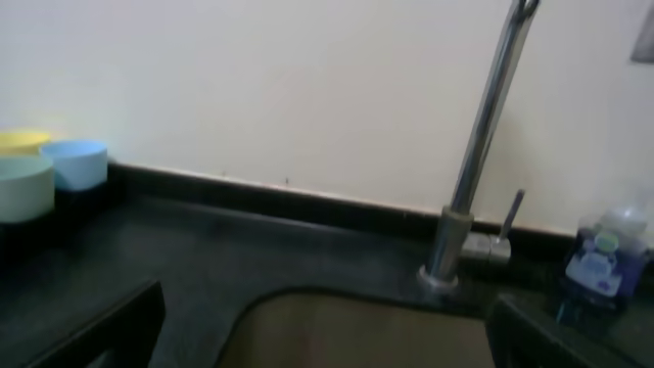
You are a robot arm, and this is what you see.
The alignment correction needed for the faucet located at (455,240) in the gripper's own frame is 152 mm to the right and 175 mm down.
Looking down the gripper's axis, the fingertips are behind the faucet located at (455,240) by 255 mm.
